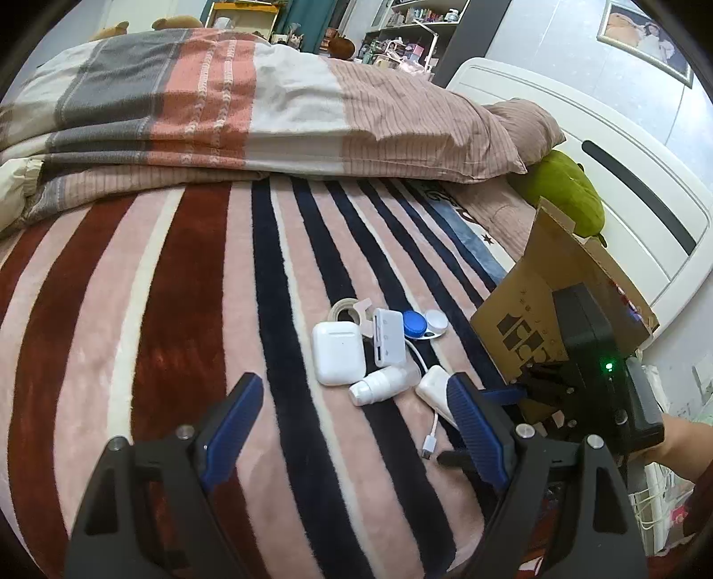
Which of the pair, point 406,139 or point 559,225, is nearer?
point 559,225

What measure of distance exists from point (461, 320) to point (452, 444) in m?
0.16

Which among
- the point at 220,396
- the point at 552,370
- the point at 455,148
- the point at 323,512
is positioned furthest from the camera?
the point at 455,148

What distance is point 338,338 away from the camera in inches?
8.52

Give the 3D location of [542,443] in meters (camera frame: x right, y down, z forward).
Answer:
(0.058, 0.043, 0.061)

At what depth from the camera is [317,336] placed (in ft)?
0.70

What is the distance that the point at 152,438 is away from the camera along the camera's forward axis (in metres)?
0.13

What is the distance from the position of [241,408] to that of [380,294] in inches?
8.99

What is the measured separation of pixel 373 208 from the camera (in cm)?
45.3

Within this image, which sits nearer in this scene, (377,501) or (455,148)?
(377,501)

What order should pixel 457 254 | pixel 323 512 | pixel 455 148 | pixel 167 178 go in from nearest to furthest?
1. pixel 323 512
2. pixel 167 178
3. pixel 457 254
4. pixel 455 148

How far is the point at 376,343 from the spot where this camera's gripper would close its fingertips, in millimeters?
108

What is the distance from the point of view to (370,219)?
0.42m

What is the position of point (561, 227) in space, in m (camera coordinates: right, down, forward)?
(0.173, -0.062, 0.175)

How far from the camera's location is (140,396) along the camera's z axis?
5.56 inches

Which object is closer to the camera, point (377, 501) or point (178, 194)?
point (377, 501)

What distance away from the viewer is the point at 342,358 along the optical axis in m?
0.21

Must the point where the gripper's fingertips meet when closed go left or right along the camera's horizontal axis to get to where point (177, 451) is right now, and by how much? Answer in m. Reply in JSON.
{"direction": "left", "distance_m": 0.051}

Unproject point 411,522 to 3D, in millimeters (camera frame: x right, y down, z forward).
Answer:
(40, 159, 147)

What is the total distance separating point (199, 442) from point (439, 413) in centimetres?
20.6

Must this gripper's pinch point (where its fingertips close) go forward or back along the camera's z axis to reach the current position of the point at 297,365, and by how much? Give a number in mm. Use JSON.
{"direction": "forward", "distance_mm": 79}

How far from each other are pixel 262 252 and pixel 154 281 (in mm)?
123

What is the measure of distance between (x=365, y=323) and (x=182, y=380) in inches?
6.39

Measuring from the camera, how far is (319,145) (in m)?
0.39

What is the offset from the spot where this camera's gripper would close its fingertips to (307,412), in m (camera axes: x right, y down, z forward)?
(-0.034, 0.046, 0.056)

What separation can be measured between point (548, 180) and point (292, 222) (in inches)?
27.52

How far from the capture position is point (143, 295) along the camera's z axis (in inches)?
7.61
